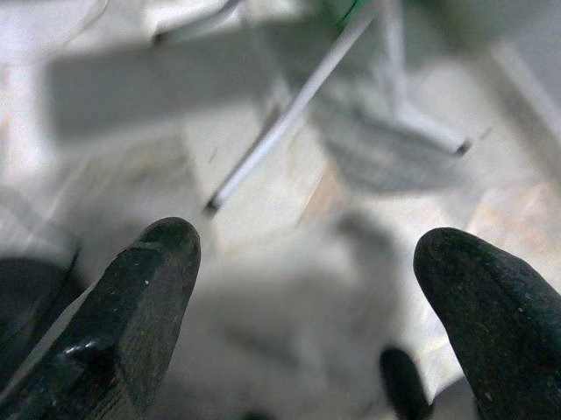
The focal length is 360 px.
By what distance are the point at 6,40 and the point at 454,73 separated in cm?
108.4

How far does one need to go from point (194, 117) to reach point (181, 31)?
0.232 m

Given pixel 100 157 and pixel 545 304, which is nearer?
pixel 545 304

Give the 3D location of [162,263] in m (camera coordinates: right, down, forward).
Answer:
(-0.025, 0.011, 0.072)

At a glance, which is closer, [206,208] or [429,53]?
[206,208]

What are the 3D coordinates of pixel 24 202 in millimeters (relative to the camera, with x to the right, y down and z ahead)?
(-547, -14, 739)

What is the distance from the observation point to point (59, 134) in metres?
0.812

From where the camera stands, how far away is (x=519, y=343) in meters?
0.062

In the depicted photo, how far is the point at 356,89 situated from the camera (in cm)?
84.7

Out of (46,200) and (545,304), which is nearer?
(545,304)

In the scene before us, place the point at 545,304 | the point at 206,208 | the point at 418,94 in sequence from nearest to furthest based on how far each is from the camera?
the point at 545,304, the point at 206,208, the point at 418,94

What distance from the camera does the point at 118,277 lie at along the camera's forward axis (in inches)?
2.60

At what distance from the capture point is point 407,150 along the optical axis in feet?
2.682

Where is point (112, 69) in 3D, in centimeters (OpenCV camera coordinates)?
(-41.7, -33.8, 85.1)

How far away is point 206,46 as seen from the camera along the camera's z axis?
2.832 feet

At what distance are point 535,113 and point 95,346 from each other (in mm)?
1057

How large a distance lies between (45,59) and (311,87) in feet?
2.158

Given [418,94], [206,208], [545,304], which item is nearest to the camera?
[545,304]

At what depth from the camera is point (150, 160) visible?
0.791 m

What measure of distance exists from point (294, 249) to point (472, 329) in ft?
2.092

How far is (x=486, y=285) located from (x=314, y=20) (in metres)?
0.948

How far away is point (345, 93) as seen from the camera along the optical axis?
84.3cm

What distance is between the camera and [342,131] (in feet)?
2.669
